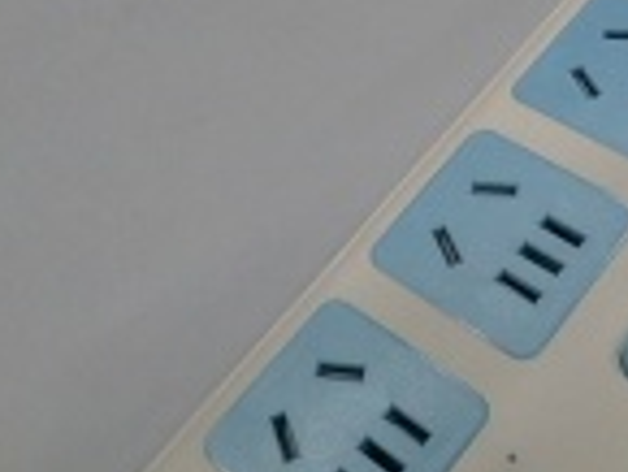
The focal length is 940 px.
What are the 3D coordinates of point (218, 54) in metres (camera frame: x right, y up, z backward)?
(-0.024, 0.046, -0.235)

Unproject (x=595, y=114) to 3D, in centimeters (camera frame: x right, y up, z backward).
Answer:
(5.1, 2.2, -16.7)

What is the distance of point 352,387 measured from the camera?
0.496ft

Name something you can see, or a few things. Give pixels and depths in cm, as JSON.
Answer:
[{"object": "strip", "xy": [547, 313], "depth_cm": 15.0}]

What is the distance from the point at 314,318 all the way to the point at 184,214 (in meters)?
0.065

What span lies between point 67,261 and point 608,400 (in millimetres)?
125

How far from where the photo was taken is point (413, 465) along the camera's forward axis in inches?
5.62

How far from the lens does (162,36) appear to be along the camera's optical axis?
0.243 m

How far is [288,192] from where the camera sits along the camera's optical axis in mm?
210

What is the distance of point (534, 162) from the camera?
164mm

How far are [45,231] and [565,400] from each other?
5.06 inches

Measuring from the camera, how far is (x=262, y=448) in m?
0.150

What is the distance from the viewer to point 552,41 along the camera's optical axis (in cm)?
17.7

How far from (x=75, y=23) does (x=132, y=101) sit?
3.5 cm

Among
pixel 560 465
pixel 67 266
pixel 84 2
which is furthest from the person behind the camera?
pixel 84 2

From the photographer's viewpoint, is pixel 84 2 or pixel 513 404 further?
pixel 84 2

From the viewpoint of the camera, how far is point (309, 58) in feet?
0.749

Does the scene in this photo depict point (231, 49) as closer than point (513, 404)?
No
